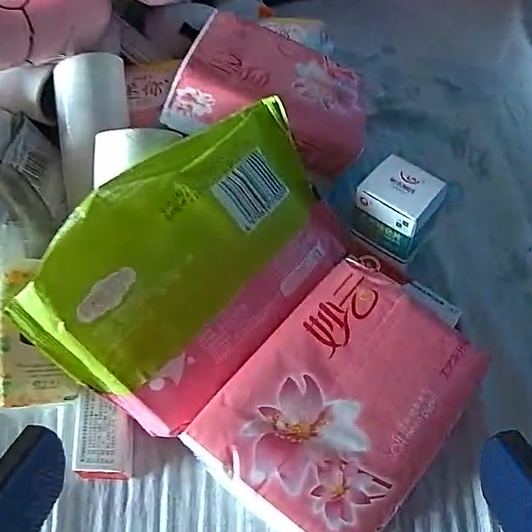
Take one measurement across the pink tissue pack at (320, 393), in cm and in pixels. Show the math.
True span ≈ 8.6 cm
Edge pixels: (262, 346), (421, 476)
Span in pixels = √((421 - 262)² + (476 - 346)²) = 205 px
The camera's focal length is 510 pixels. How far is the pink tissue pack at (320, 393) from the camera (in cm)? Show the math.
Depth = focal length × true span / span in pixels = 510 × 8.6 / 205 = 21.4 cm
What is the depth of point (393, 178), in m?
0.249
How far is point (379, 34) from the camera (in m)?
0.432
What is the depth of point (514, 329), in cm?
26.4
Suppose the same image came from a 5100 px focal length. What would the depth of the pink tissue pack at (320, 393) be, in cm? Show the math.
Depth = focal length × true span / span in pixels = 5100 × 8.6 / 205 = 214.0 cm
